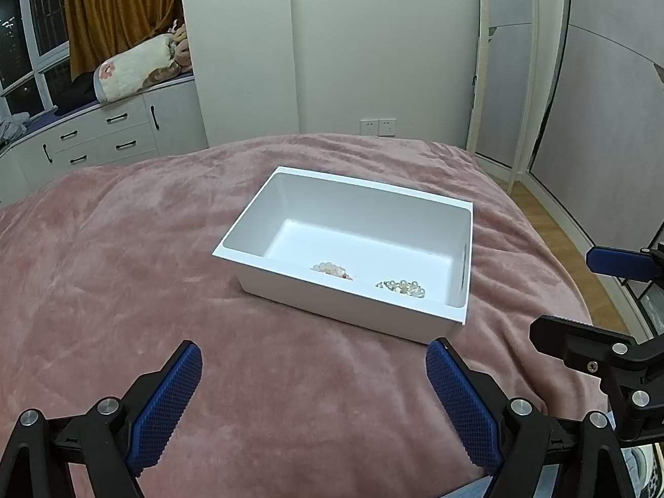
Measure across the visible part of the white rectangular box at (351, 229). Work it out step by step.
Real span ~ 19.0 cm
Opposite edges: (332, 318), (363, 179)
Span in pixels = sqrt((363 - 332)**2 + (318 - 179)**2) = 142 px
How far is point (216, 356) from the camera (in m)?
0.357
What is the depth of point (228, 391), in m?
0.327
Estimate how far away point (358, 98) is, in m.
1.216
